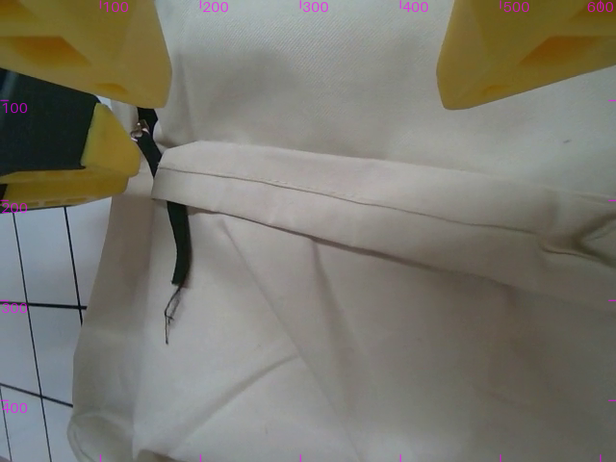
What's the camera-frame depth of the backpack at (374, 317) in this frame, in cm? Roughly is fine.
It's roughly 16 cm from the lens.
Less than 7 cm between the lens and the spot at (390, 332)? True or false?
False.
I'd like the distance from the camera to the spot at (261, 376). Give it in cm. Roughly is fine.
19 cm from the camera.
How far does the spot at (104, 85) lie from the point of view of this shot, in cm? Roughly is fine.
Close to 8 cm.
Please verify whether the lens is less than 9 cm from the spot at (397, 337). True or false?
False.
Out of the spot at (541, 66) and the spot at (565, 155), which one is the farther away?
The spot at (565, 155) is deeper.
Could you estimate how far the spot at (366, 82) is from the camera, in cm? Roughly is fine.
17 cm, roughly.
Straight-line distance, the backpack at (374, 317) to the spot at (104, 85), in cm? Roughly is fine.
The distance is about 13 cm.
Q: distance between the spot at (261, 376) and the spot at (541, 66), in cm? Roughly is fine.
About 17 cm.
